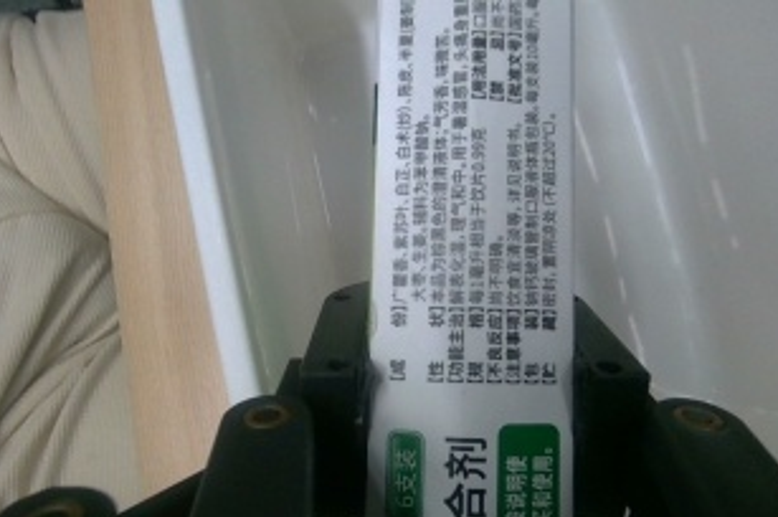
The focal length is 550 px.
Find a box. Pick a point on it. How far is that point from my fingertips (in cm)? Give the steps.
Where the fingertips would meet: at (437, 335), depth ≈ 11.2 cm
Box: at (472, 188), depth ≈ 8.2 cm
Forward = object depth - fingertip depth = 8.2 - 11.2 = -3.0 cm
Right of the fingertips ≈ 0.3 cm
Down from the fingertips ≈ -2.4 cm
Distance = √(forward² + right² + down²) = √((-3.0)² + 0.3² + (-2.4)²) = 3.9 cm
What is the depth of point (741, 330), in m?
0.245
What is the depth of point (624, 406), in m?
0.077
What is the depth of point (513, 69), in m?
0.084
